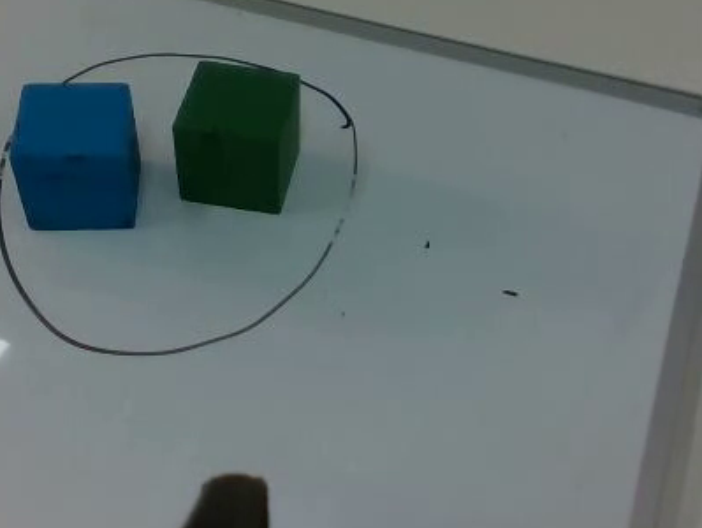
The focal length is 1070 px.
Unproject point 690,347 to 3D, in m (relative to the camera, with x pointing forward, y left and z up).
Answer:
(0.467, -0.143, -0.035)

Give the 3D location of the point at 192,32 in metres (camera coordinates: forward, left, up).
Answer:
(0.602, 0.089, 0.131)

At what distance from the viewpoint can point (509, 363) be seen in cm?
45.7

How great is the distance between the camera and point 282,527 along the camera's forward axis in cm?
40.2

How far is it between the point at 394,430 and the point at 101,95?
201mm

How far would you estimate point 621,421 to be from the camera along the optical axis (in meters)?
0.44

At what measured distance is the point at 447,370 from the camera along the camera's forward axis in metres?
0.45

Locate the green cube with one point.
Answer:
(238, 136)

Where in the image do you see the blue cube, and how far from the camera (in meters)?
(78, 157), 0.458 meters

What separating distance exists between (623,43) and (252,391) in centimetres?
30.9

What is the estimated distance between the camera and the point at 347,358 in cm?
45.5

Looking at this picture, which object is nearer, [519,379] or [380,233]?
[519,379]

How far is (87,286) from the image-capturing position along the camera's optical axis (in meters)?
0.48

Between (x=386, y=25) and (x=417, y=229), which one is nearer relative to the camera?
(x=417, y=229)

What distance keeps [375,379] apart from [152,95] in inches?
8.42

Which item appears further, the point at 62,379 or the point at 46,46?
the point at 46,46

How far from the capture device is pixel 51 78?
572 millimetres

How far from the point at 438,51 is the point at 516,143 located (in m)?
0.08

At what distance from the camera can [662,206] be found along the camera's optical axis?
1.715ft
